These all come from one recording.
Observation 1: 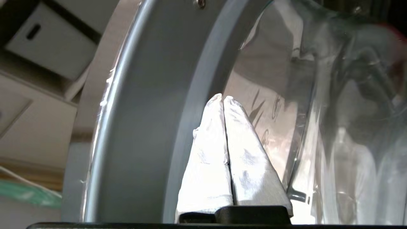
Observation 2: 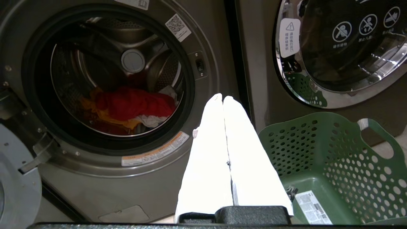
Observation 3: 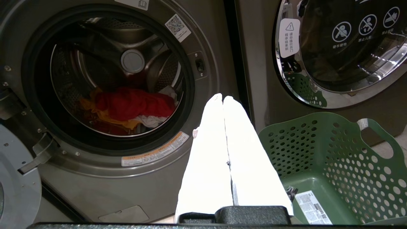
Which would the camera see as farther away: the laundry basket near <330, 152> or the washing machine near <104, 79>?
The more distant is the washing machine.
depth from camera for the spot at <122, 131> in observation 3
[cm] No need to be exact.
Estimated at 93 cm.
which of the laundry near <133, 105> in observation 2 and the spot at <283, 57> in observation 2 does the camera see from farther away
The laundry near <133, 105> in observation 2, it's more distant.
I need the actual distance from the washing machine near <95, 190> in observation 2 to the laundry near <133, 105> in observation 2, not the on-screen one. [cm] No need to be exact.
39 cm or so.
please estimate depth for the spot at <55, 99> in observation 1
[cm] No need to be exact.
Maybe 102 cm.
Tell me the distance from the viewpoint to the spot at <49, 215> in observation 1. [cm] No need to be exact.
The depth is 107 cm.
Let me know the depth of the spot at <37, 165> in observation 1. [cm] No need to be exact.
Roughly 117 cm from the viewpoint.
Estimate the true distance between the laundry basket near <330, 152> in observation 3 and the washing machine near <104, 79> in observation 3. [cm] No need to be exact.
Around 104 cm.
